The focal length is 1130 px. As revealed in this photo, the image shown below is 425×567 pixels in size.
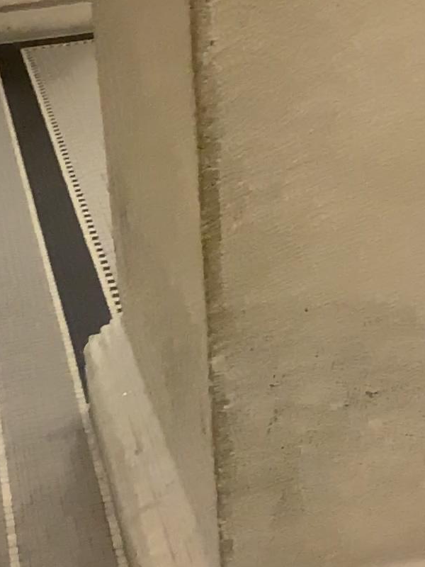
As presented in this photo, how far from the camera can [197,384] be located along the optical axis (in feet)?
5.00

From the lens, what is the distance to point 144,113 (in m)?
1.68

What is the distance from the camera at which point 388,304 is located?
151 centimetres

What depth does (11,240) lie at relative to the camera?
3334mm

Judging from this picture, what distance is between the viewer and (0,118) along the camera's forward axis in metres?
4.25

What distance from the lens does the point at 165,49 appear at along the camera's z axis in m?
1.47

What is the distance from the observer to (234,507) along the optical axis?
1647 millimetres

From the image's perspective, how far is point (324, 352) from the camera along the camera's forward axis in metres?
1.53

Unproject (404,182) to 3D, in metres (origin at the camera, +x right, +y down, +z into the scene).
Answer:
(0.24, -0.13, 1.43)

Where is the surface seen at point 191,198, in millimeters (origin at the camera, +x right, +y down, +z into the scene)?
(-25, -103, 1370)

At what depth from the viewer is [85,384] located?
2.63 meters
